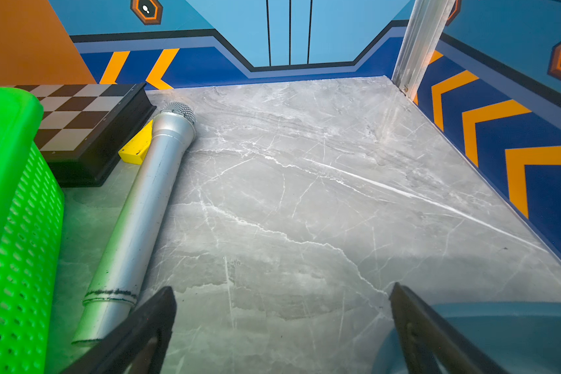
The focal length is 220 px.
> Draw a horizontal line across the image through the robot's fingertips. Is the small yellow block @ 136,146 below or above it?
Above
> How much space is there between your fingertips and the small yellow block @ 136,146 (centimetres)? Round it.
26 cm
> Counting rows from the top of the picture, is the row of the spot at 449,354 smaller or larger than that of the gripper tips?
Larger
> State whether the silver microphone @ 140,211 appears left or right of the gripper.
Left
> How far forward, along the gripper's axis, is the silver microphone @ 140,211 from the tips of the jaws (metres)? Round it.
0.09 m
